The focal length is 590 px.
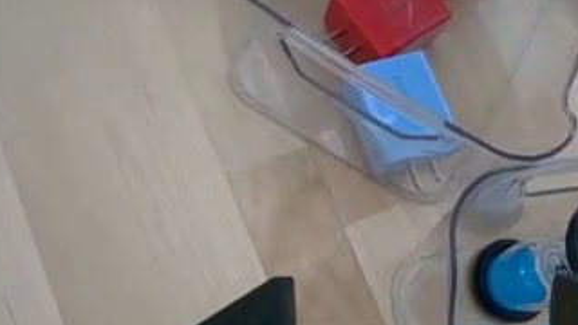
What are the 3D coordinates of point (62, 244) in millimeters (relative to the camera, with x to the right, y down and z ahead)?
(-105, 39, 291)

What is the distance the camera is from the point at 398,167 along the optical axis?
1.023 ft

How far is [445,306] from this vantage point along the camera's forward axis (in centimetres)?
30.4

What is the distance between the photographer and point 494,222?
32.5cm

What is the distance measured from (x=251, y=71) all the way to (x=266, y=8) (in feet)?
0.135

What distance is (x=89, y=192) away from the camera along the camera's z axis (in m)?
0.301

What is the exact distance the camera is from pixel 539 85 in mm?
361

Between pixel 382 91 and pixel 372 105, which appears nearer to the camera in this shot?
pixel 382 91

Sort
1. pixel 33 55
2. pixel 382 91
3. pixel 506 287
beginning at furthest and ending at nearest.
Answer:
pixel 33 55 > pixel 506 287 > pixel 382 91

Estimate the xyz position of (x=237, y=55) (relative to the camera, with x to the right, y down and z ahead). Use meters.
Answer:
(-0.027, -0.059, 0.338)

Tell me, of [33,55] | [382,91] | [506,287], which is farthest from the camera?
[33,55]

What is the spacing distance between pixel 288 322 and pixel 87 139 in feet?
0.781

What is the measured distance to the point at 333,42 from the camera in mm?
347

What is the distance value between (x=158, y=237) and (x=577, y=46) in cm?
29.1

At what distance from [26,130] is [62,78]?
32mm

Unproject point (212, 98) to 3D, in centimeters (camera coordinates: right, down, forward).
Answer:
(-4.0, -3.4, 32.7)

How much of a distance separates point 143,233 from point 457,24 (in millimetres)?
226

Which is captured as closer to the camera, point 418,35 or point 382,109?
point 382,109

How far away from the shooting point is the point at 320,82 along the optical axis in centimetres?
34.1

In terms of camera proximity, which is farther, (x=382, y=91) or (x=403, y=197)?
(x=403, y=197)

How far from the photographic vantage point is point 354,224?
31.4 cm

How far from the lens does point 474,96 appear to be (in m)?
0.352

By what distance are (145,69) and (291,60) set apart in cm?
7.8
